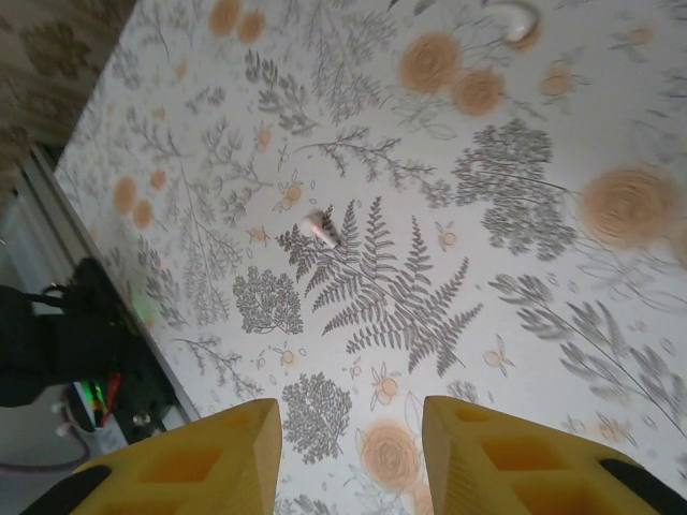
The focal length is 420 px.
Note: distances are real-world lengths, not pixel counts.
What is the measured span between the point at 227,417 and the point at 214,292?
284 millimetres

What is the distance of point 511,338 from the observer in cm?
23.1

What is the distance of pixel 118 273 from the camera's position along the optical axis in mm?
423

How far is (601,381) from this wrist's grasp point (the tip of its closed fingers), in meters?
0.173

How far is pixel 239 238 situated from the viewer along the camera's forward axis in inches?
13.47

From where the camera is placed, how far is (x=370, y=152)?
287mm

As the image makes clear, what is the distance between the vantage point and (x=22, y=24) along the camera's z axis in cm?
46.3

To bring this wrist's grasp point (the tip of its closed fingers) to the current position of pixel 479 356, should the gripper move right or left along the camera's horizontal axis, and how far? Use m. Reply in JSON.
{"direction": "right", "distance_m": 0.075}

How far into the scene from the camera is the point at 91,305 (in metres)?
0.410

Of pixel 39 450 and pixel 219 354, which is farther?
pixel 39 450

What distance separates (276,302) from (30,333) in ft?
0.621

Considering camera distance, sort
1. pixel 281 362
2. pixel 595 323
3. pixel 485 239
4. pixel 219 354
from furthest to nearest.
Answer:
pixel 219 354, pixel 281 362, pixel 485 239, pixel 595 323

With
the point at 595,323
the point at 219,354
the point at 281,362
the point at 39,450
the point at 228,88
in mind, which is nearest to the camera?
the point at 595,323

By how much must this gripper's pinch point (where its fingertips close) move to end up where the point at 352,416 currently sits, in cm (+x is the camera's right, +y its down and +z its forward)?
(0.3, 7.0, 18.3)

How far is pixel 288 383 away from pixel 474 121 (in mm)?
218

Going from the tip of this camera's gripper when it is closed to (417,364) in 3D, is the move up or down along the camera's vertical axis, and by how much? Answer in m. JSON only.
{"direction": "down", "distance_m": 0.030}

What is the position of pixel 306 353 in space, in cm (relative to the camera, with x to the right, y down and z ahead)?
(-2.9, 6.9, 29.9)

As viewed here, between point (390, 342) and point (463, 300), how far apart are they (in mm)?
54

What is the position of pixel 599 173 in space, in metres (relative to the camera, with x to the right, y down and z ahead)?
(0.132, -0.044, 0.217)

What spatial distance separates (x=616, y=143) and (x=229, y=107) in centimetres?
29.3

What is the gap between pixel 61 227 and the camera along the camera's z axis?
48.9 cm

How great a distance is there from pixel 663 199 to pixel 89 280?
48.2 centimetres

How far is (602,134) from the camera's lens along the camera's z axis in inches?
8.57

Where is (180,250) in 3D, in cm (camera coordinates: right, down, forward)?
(-15.0, -0.6, 37.8)

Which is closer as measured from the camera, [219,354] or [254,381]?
[254,381]

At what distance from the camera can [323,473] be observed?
0.283 meters

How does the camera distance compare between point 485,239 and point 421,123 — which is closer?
point 485,239
